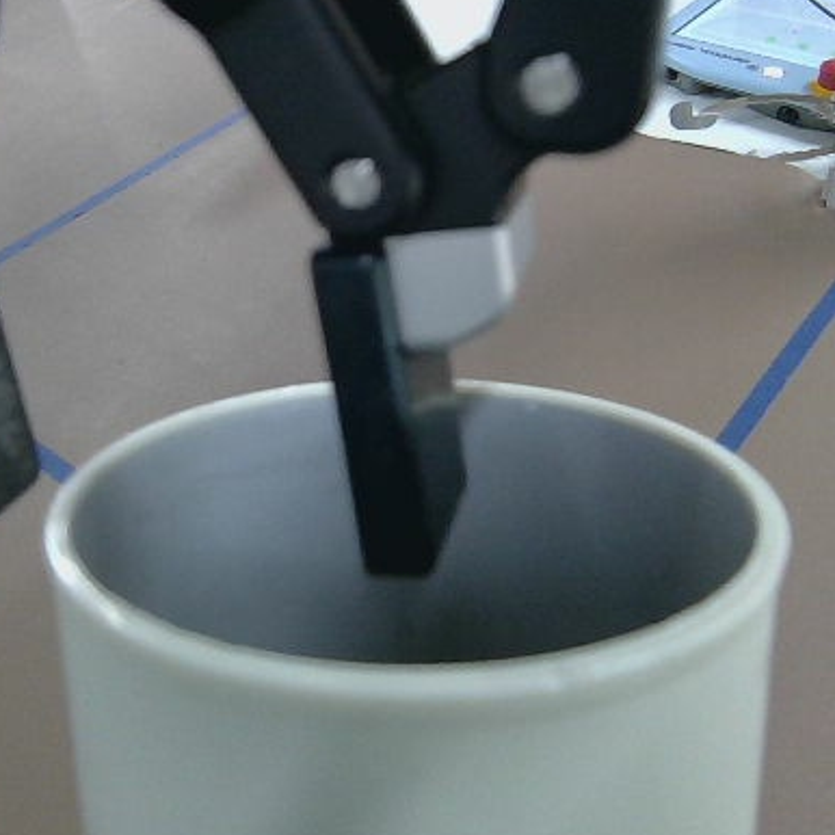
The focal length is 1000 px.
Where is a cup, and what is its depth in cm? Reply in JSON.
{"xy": [557, 693], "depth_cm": 9.6}
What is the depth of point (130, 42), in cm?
81.4
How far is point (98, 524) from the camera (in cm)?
14.1
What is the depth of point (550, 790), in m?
0.100
